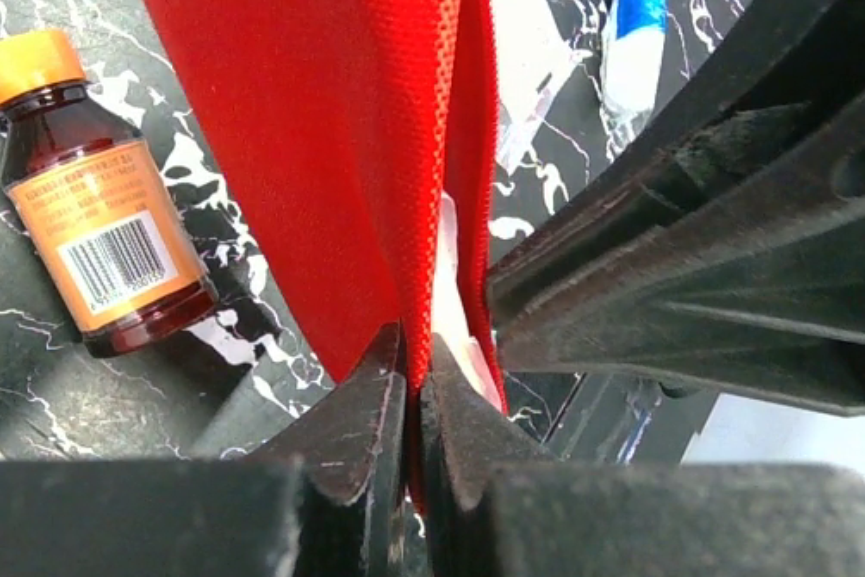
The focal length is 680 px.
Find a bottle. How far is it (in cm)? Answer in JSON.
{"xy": [87, 193], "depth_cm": 19.7}
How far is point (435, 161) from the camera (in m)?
0.106
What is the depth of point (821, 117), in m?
0.125
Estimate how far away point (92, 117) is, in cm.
20.5
